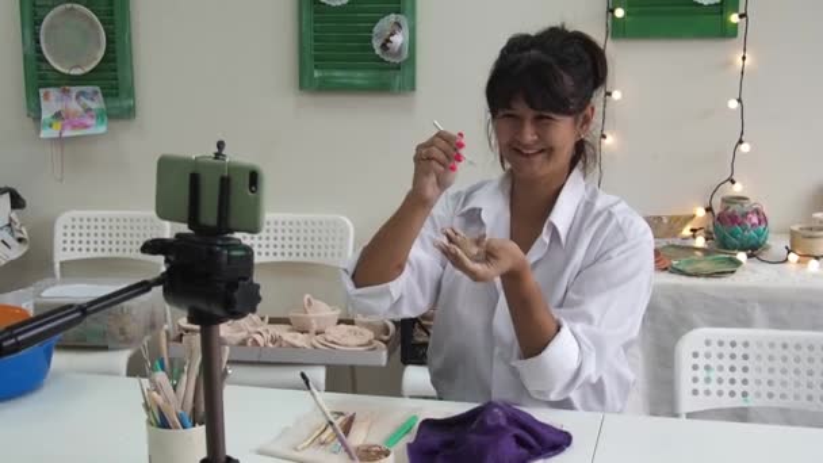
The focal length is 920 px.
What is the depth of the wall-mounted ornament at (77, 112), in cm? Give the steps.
Endpoints: (40, 112), (106, 112)
Physical span ≈ 22.1 cm
Apparent span = 106 − 40 = 66 px
Depth = focal length × physical span / apparent span = 920 × 22.1 / 66 = 308.1 cm
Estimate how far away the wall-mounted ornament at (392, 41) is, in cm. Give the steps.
Endpoints: (392, 13), (391, 63)
Physical span ≈ 15.3 cm
Apparent span = √((392 − 391)² + (63 − 13)²) = 50 px
Depth = focal length × physical span / apparent span = 920 × 15.3 / 50 = 281.5 cm
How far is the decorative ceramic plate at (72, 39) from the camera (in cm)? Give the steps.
Endpoints: (72, 3), (72, 75)
Physical span ≈ 23.8 cm
Apparent span = 75 − 3 = 72 px
Depth = focal length × physical span / apparent span = 920 × 23.8 / 72 = 304.1 cm
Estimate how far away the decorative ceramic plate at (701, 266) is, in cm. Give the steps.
Endpoints: (669, 270), (742, 262)
Physical span ≈ 19.4 cm
Apparent span = √((742 − 669)² + (270 − 262)²) = 73 px
Depth = focal length × physical span / apparent span = 920 × 19.4 / 73 = 244.5 cm
